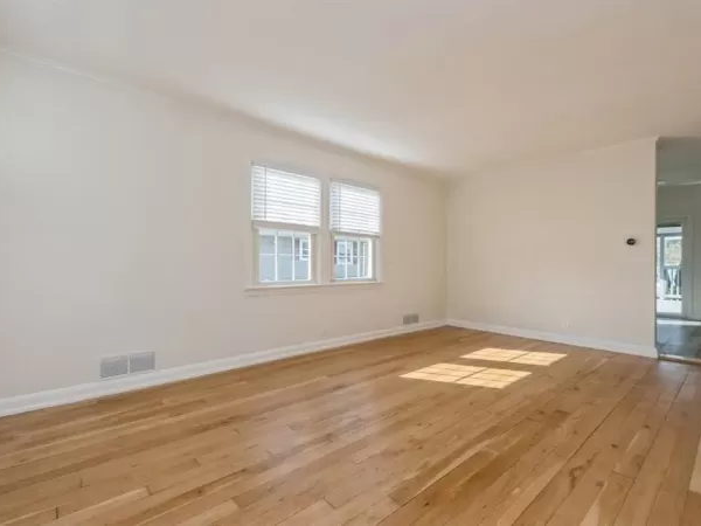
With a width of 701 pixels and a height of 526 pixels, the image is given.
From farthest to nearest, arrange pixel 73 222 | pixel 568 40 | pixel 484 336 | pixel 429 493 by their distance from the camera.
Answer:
pixel 484 336, pixel 73 222, pixel 568 40, pixel 429 493

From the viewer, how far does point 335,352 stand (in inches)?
180

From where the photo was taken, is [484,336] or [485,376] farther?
[484,336]

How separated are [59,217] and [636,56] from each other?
4.19 meters

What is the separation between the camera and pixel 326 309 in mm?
4762

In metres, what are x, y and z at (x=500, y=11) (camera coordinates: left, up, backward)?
(-0.84, 1.41, -2.19)

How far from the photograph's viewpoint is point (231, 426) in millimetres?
2525

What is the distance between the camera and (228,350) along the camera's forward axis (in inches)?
152

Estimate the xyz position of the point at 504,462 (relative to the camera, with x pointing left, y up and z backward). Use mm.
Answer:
(-799, -1034, -2031)

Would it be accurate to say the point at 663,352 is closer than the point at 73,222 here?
No

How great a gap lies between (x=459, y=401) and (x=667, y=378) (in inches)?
85.5

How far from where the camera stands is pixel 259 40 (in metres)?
2.54

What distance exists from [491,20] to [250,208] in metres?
2.67

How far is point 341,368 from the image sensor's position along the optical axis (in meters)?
3.87

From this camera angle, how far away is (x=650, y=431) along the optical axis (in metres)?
2.39

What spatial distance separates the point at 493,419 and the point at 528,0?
2.50 meters

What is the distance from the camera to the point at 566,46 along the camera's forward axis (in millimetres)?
2514

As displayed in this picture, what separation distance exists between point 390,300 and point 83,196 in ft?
12.4

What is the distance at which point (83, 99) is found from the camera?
3.02 m

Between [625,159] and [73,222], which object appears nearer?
[73,222]

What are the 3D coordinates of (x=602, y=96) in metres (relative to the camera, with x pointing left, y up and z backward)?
(-2.11, 1.39, -3.26)

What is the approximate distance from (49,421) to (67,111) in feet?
7.11

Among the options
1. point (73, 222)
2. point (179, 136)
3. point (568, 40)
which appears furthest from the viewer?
point (179, 136)
